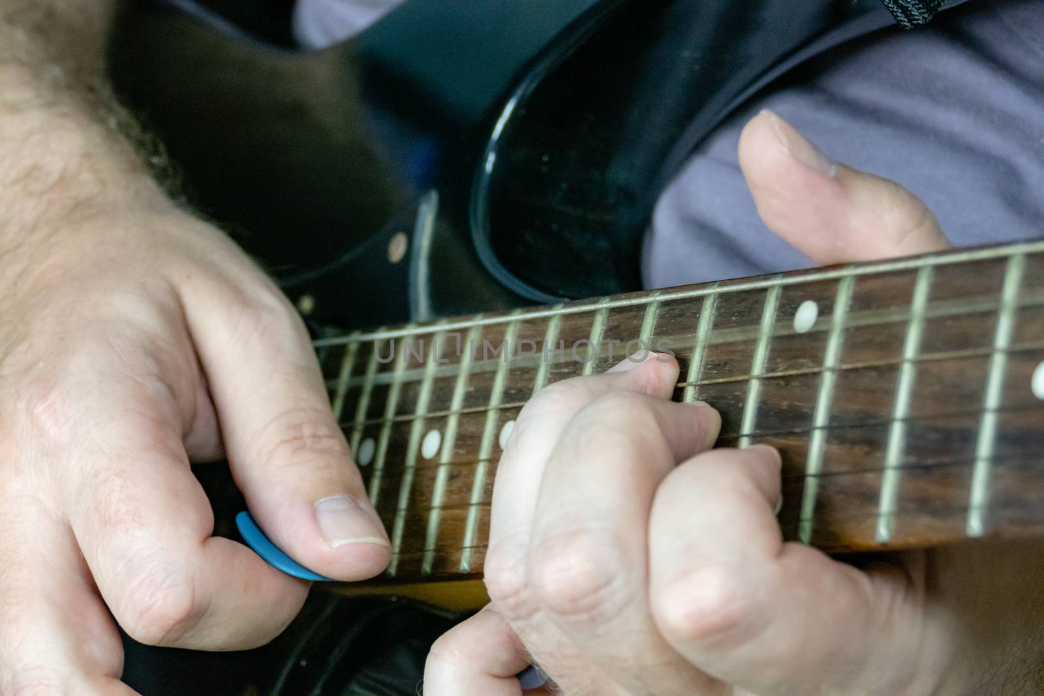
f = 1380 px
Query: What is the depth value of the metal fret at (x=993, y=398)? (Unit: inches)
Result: Roughly 9.5 inches.
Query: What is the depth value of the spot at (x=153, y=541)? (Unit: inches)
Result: Roughly 11.6 inches.
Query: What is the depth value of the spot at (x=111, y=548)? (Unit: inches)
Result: Roughly 11.6 inches.
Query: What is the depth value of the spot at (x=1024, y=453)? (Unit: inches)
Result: Roughly 9.3 inches.
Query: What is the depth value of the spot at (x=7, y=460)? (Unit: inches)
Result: Roughly 12.7 inches.
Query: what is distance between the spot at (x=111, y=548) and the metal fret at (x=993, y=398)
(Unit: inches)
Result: Roughly 7.2 inches.
